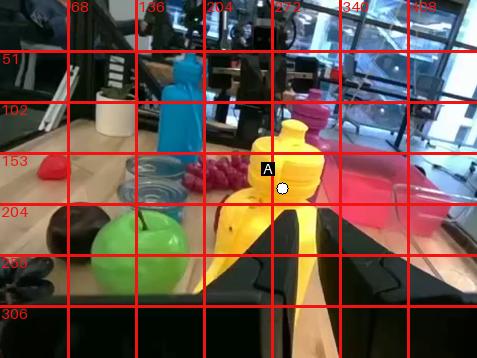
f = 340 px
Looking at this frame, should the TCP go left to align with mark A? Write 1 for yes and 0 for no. 1
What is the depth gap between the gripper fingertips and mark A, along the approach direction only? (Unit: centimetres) 8.5
